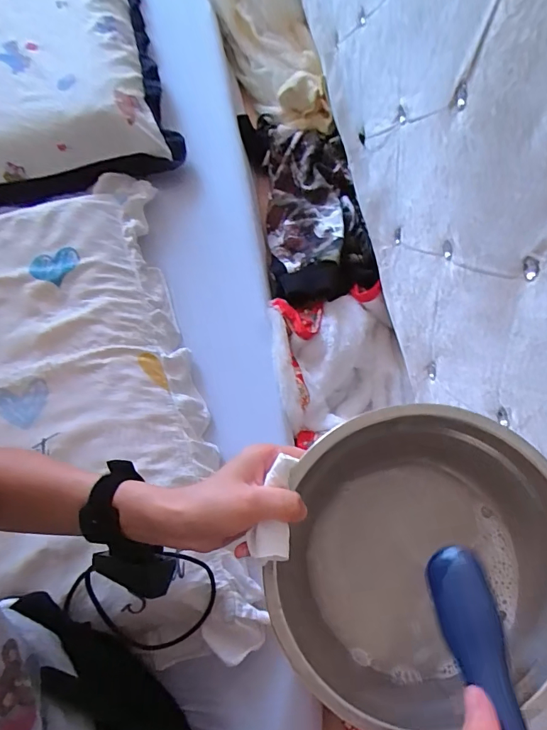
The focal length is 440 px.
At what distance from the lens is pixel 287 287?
27.78 inches

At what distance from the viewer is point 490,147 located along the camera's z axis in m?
0.431

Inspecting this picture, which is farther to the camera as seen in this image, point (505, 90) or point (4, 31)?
point (4, 31)

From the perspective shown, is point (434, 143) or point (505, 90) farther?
point (434, 143)

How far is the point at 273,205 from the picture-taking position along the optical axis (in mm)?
852

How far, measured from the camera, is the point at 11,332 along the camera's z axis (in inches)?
24.53

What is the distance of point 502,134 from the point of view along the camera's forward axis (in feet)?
1.356

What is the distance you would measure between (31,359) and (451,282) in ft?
1.718

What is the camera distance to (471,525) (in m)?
0.343

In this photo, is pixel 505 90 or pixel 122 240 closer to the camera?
pixel 505 90

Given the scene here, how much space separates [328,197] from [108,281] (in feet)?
1.320

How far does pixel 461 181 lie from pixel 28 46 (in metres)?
0.754

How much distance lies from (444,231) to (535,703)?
0.455m

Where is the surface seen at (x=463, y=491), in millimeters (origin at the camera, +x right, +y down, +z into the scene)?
(165, 111, 356)

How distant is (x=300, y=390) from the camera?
0.617 m

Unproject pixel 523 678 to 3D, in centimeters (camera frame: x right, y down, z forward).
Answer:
(17.2, 21.5, 25.9)

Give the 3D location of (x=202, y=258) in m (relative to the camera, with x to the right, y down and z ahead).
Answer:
(-0.130, -0.192, 0.898)

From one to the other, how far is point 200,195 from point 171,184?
0.164ft

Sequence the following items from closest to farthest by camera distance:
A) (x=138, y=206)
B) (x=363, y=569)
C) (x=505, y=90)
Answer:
(x=363, y=569) < (x=505, y=90) < (x=138, y=206)

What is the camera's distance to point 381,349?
68.5 centimetres

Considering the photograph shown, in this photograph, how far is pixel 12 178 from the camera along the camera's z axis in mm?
805

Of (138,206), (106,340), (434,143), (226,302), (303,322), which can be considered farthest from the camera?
(226,302)

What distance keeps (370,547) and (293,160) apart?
0.750 m
